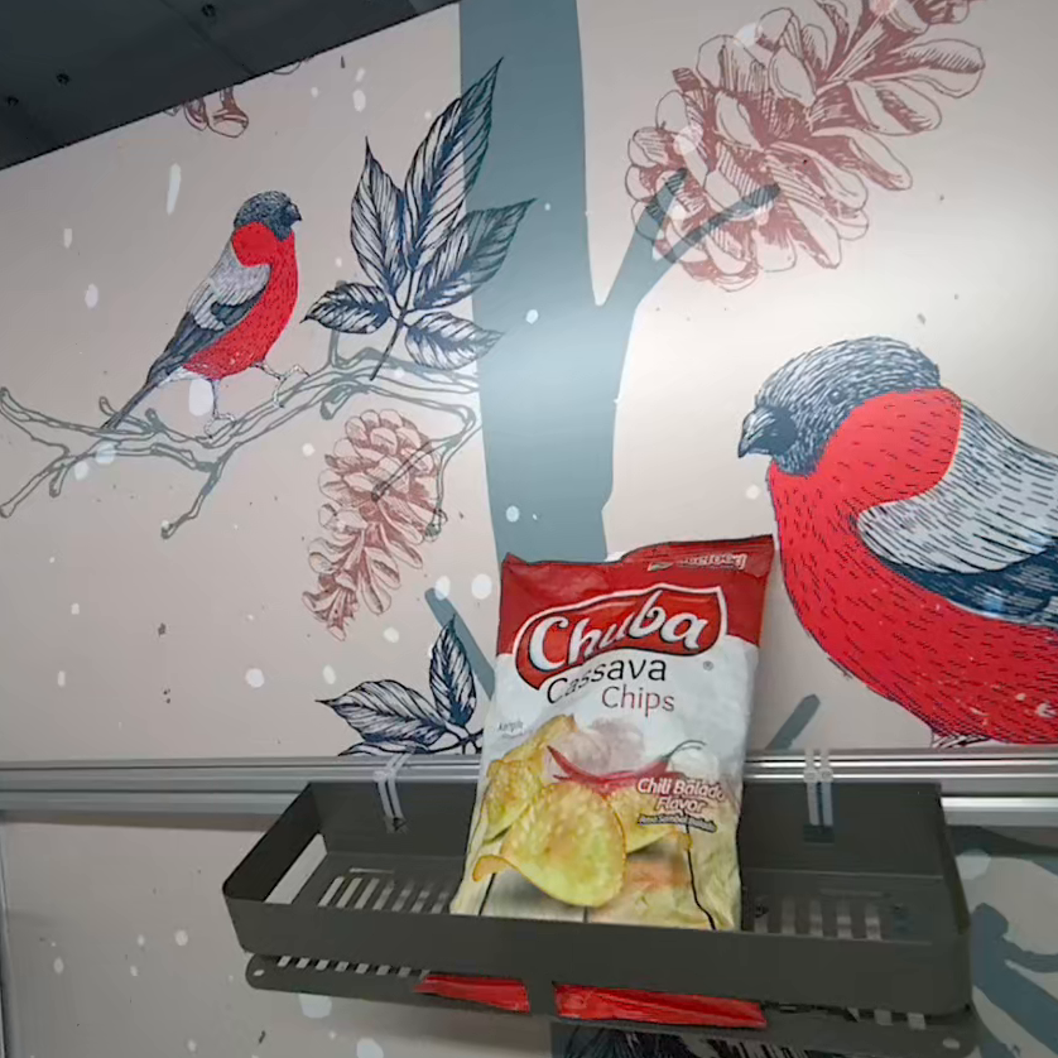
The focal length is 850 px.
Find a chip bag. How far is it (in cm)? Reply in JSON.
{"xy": [628, 645], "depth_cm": 51.3}
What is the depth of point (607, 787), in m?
0.469
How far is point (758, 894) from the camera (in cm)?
49.3
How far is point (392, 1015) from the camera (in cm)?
67.3
